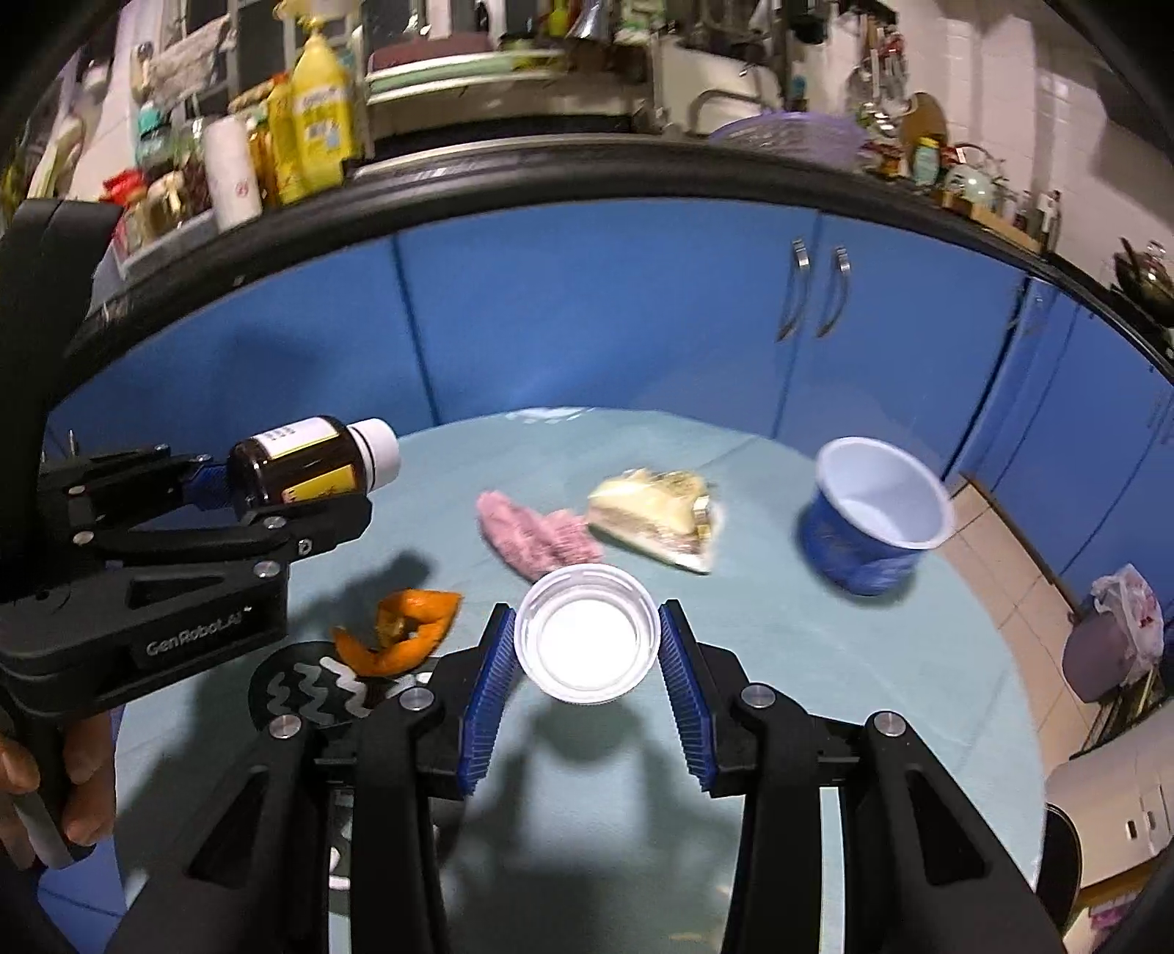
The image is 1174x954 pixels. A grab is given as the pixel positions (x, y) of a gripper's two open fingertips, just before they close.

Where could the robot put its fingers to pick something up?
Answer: [[328, 643], [478, 632]]

